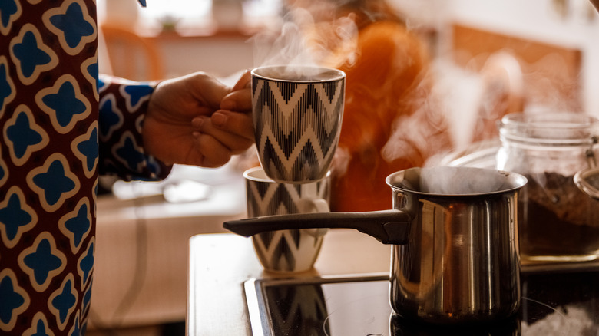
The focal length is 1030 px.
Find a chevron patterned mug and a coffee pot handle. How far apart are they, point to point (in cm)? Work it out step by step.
Chevron patterned mug: at (296, 120), depth ≈ 87.0 cm
Coffee pot handle: at (359, 222), depth ≈ 82.2 cm
Offset in the image plane ≈ 9.8 cm
Depth offset = 87.0 - 82.2 = 4.8 cm
Total distance = sqrt(offset in the image plane^2 + depth offset^2) = sqrt(9.8^2 + 4.8^2) = 10.9 cm
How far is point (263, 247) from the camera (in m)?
1.012
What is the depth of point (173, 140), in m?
1.065
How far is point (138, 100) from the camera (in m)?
1.045
